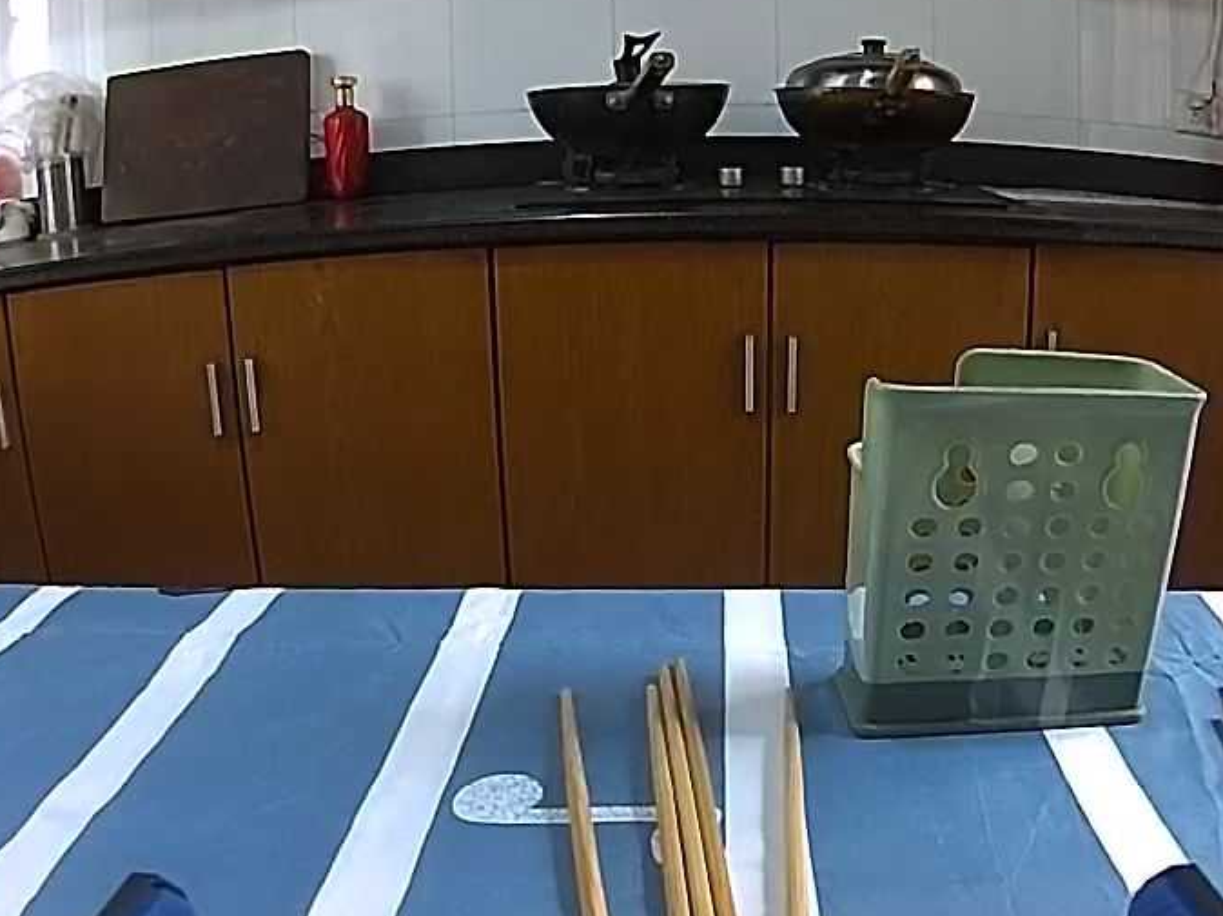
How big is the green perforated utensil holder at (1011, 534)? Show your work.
Physical size: about 15.8 cm
Edges: (1012, 728), (1030, 351)
Size in pixels = sqrt((1030 - 1012)^2 + (728 - 351)^2) = 377 px
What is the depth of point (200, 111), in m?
1.828
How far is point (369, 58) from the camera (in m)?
1.870
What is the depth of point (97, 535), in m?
1.584
